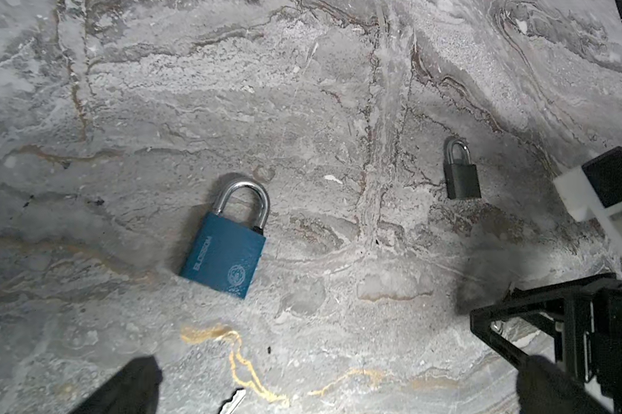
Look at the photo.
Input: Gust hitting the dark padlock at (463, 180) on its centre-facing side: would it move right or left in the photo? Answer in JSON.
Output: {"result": "right"}
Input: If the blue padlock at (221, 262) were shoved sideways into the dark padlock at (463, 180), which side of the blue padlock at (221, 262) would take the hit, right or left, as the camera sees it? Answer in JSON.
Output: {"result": "right"}
